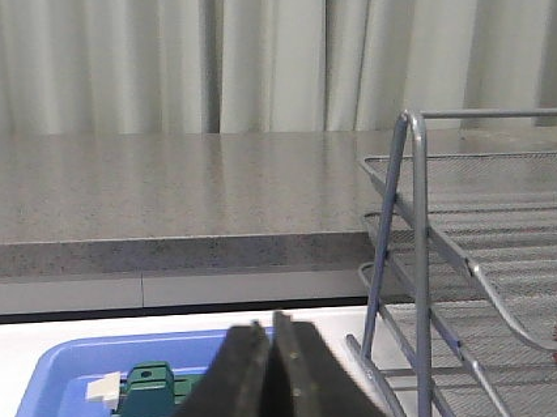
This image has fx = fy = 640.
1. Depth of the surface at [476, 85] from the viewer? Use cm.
128.1
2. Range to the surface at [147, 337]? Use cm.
61.7
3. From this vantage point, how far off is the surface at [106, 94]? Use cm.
119.0
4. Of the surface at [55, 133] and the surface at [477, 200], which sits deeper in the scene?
surface at [55, 133]
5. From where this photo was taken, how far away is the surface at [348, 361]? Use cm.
64.0
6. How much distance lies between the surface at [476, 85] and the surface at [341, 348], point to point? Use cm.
79.8
